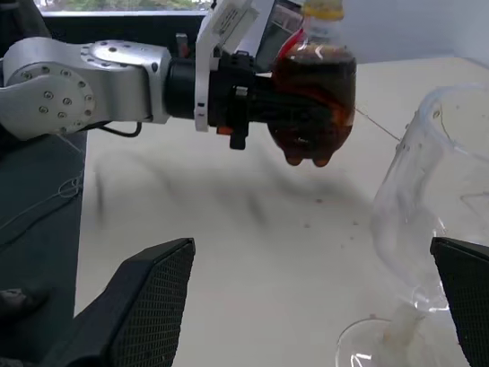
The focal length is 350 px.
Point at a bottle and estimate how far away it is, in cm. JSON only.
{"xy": [314, 66], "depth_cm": 26.0}
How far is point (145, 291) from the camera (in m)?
0.069
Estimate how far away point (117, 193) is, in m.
0.343
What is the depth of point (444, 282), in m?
0.097
